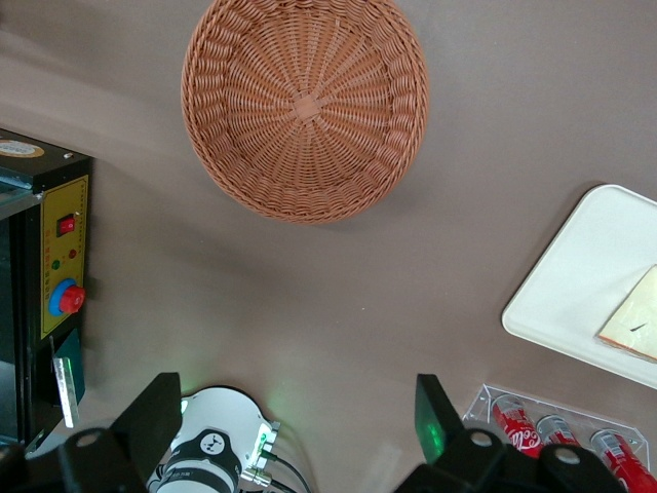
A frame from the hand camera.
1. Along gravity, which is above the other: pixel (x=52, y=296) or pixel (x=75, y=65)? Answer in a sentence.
Of pixel (x=52, y=296) and pixel (x=75, y=65), pixel (x=52, y=296) is higher.
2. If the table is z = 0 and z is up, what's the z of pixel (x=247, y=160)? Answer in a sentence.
Pixel (x=247, y=160) is 0.017 meters above the table.
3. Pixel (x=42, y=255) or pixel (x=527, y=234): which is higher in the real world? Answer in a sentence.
The one that's higher is pixel (x=42, y=255).
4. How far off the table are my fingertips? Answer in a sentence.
The tool tip's height over the table is 0.427 meters.
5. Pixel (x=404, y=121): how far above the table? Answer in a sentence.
Pixel (x=404, y=121) is 0.035 meters above the table.
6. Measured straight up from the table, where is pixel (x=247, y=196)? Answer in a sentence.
Pixel (x=247, y=196) is 0.056 meters above the table.
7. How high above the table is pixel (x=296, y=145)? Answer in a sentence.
Pixel (x=296, y=145) is 0.016 meters above the table.
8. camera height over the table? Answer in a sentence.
The camera is 0.553 meters above the table.
